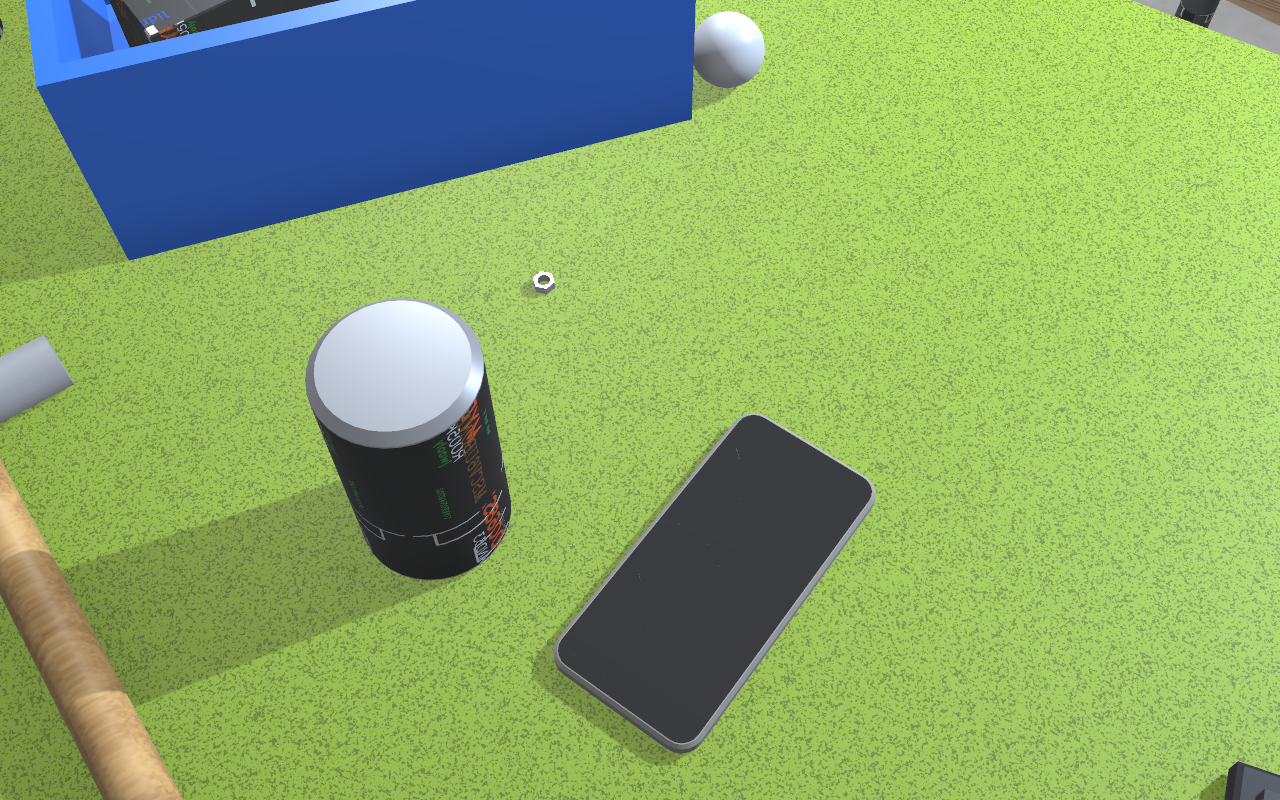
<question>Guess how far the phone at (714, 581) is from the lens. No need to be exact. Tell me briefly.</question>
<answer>57 centimeters, roughly.</answer>
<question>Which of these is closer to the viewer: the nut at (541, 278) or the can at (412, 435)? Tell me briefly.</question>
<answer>Should be the can.</answer>
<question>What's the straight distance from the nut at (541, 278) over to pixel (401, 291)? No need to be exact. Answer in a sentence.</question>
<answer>They're about 7 centimeters apart.</answer>
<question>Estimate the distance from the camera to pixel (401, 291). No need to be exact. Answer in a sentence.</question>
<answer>I'd say 66 centimeters.</answer>
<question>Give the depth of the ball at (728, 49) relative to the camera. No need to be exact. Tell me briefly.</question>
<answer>Roughly 70 centimeters.</answer>
